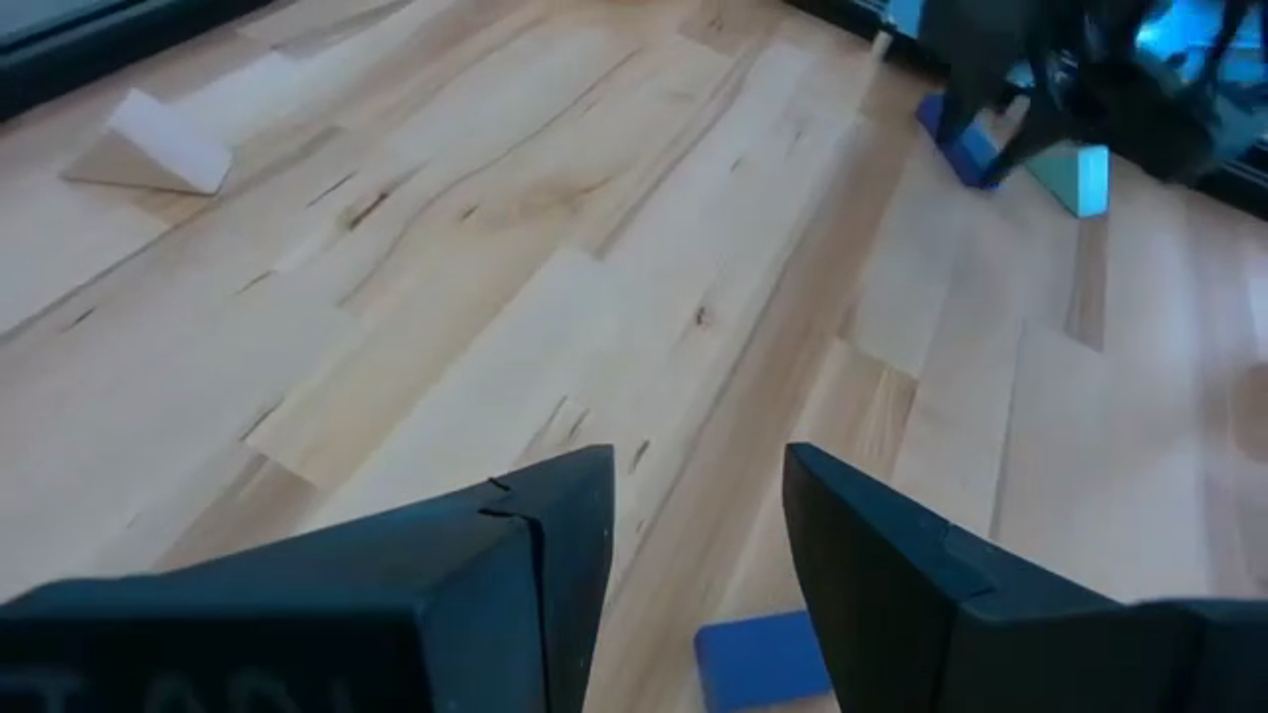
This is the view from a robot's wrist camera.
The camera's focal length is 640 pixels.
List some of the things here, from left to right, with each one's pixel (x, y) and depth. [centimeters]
wooden triangular block: [145, 143]; 25.8 cm
blue block: [771, 660]; 20.5 cm

